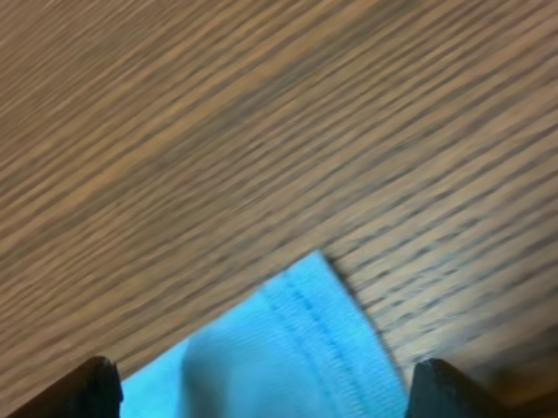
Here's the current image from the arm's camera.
The distance from the surface at (158,209) to the surface at (65,294) is 3.7 cm.
The distance from the camera to the surface at (375,209) is 11.4 cm.
The picture puts the surface at (389,44) at a depth of 12.4 cm.
When the surface at (158,209) and the surface at (403,390) are compared by camera distance, the farther is the surface at (158,209).
The estimated depth of the surface at (65,294) from the camera is 14.1 cm.
